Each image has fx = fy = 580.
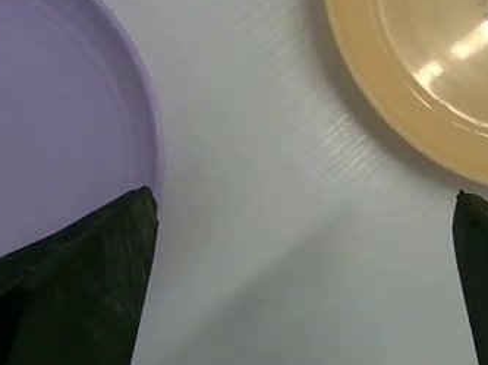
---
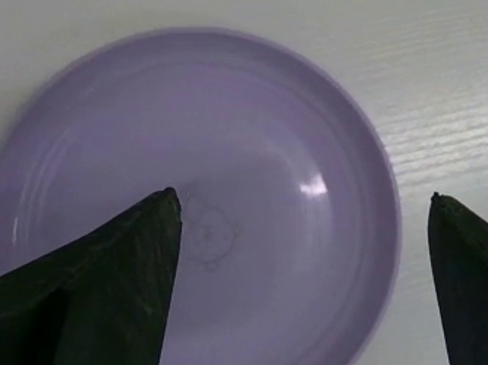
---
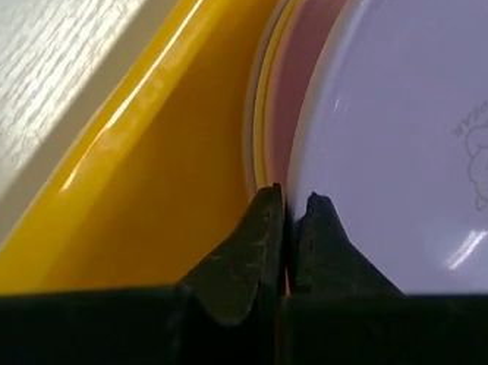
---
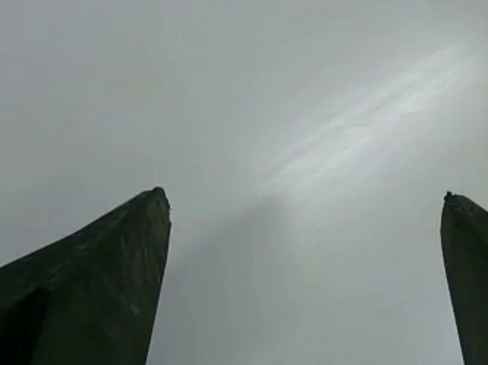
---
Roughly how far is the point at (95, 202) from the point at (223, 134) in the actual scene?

Around 0.077 m

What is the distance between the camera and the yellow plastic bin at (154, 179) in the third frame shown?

Around 0.215 m

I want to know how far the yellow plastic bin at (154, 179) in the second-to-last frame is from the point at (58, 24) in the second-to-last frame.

Around 0.062 m

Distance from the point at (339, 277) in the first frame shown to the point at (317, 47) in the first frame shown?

Around 0.105 m

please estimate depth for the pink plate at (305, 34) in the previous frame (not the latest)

Around 0.179 m

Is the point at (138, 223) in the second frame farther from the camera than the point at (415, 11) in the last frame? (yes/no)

No

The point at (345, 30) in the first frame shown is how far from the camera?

Around 0.241 m

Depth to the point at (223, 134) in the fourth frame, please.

Around 0.328 m

